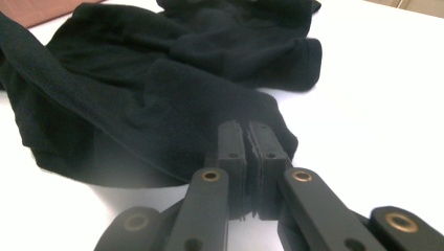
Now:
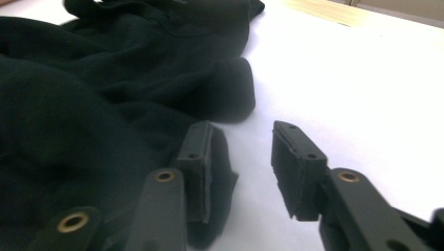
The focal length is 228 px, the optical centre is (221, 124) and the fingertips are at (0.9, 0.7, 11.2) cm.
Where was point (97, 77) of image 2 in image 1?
[198, 48]
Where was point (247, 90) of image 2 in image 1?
[316, 63]
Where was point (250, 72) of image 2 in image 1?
[321, 50]
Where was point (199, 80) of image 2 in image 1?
[279, 53]
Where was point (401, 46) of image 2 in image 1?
out of view
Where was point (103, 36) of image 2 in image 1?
[185, 23]
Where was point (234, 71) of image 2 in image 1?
[309, 46]
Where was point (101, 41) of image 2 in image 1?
[186, 26]
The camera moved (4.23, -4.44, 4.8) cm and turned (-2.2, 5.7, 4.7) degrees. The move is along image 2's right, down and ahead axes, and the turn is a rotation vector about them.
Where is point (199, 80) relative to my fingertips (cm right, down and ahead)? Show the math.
In image 1: (279, 53)
Lens distortion: small
Without the rotation = (279, 53) rotated by (2.2, -5.7, -4.7) degrees = (250, 41)
Disparity in x = 250 - 199 = 51 px
Pixels from centre = 250 - 221 = 29 px
Depth = (focal length × move right - pixels from centre × move ahead) / disparity = (228 × 4.23 - 29 × 4.8) / 51 = (964.44 - 139.2) / 51 = 825.24 / 51 = 16.2 cm
Right of the camera = (x - centre x) × depth / focal length = (199 - 221) × 16.2 / 228 = -1.6 cm
Down from the camera = (y - centre y) × depth / focal length = (80 - 124) × 16.2 / 228 = -3.1 cm
From the fingertips = (right, down, depth) - fingertips = (-1.6, -3.1, 16.2) - (0.9, 0.7, 11.2) = (-2.5, -3.8, 5.0) cm
Between the fingers? no
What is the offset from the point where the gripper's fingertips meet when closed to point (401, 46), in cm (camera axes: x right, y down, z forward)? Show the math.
In image 1: out of view, so can't triangulate
Depth by eye ≈ 25.1 cm
Right of the camera ≈ 20.0 cm
Down from the camera ≈ -8.7 cm
From the fingertips = (right, down, depth) - fingertips = (20.0, -8.7, 25.1) - (0.9, 0.7, 11.2) = (19.1, -9.4, 13.9) cm
Between the fingers? no
